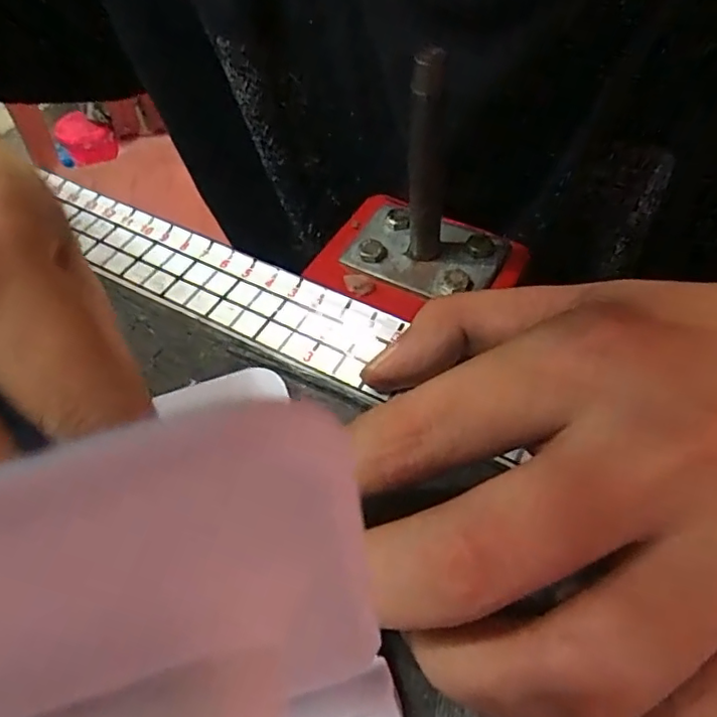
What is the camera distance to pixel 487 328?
6.36 inches

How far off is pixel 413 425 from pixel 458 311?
56mm

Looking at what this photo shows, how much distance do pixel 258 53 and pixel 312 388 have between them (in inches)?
5.61

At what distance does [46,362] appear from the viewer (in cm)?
10.2

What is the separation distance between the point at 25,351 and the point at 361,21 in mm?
172

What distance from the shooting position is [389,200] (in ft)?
0.832

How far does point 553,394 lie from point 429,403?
0.078 ft

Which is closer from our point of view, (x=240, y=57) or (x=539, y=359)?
(x=539, y=359)

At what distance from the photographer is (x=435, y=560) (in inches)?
3.76

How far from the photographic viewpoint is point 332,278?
0.237 metres

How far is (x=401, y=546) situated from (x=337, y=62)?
19.0 centimetres

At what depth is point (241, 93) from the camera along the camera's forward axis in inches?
9.63

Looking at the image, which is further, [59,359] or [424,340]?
[424,340]

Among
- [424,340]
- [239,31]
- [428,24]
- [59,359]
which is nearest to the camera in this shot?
[59,359]

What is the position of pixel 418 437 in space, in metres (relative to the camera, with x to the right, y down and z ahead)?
(0.012, 0.015, 0.114)

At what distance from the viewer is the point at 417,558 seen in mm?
98

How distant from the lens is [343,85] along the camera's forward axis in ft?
0.746

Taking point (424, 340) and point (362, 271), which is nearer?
point (424, 340)

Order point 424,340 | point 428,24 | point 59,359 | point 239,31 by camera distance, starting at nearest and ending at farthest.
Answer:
point 59,359 < point 424,340 < point 428,24 < point 239,31

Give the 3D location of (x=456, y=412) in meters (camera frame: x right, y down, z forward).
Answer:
(0.019, 0.010, 0.113)

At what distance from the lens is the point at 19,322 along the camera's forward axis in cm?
10.0

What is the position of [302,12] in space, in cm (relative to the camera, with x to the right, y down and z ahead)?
(-2.1, -12.8, 21.6)
